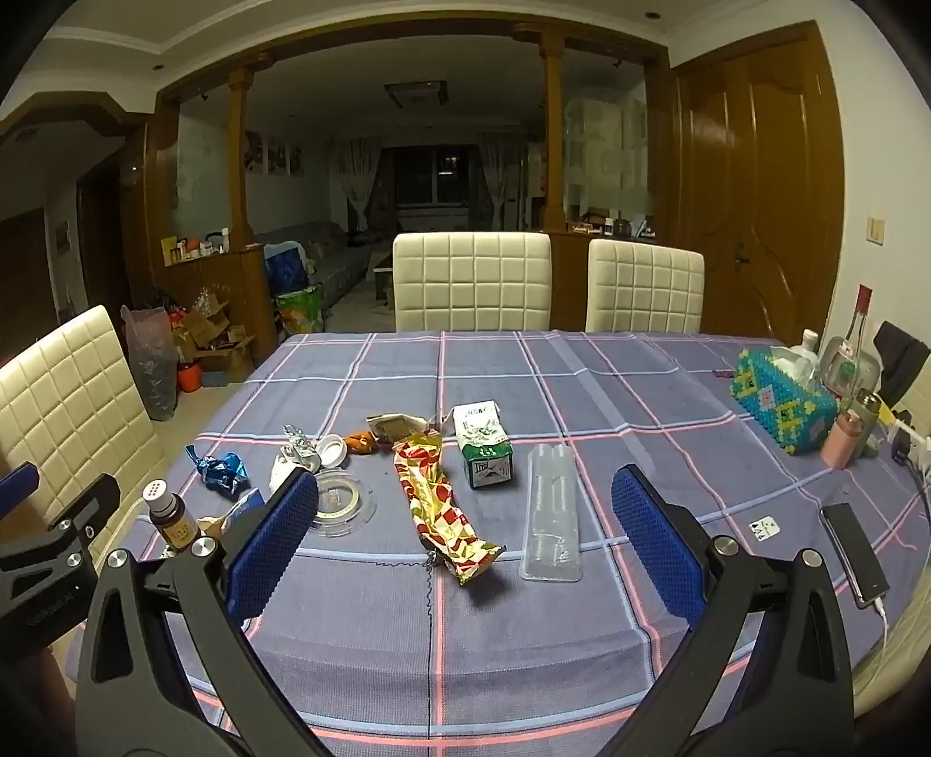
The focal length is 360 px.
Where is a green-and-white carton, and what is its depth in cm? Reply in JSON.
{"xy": [483, 442], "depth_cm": 37.8}
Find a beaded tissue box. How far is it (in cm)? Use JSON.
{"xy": [757, 382], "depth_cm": 44.7}
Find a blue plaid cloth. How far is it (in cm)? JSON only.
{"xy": [393, 658], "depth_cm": 19.5}
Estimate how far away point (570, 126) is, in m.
2.03
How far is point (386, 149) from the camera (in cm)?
498.4
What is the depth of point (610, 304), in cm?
88.2
